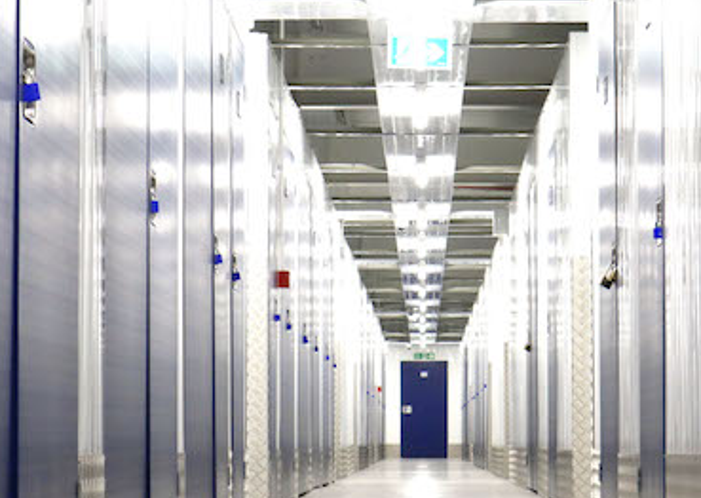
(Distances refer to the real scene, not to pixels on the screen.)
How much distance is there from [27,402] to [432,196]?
53.5 ft

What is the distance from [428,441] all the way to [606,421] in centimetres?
4241

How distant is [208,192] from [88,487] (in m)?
3.78

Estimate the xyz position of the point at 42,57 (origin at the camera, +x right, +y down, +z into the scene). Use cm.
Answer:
(-106, -66, 573)

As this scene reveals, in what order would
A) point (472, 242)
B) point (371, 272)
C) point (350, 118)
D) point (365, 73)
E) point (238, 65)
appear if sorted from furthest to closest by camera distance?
point (371, 272) → point (472, 242) → point (350, 118) → point (365, 73) → point (238, 65)

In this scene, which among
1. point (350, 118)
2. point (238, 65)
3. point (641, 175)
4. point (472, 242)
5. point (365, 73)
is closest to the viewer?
point (641, 175)

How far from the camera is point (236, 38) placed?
11.8 meters

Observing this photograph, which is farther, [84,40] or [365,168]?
[365,168]

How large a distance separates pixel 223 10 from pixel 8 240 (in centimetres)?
589

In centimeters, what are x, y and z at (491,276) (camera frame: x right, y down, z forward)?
(250, 49, 2932)

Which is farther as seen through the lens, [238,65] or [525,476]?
[525,476]

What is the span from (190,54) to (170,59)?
32.0 inches

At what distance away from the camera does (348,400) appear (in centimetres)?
2950

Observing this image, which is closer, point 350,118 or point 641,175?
point 641,175

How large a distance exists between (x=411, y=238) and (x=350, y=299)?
146 inches

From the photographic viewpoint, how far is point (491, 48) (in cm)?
1566

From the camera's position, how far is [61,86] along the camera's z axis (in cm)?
602

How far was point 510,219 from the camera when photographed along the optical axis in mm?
23770

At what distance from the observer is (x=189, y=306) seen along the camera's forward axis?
9316mm

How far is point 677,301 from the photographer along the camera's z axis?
830 centimetres

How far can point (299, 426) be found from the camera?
60.5ft

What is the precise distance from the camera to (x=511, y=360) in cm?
2352

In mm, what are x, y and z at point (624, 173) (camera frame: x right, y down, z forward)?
(1746, -479, 10465)
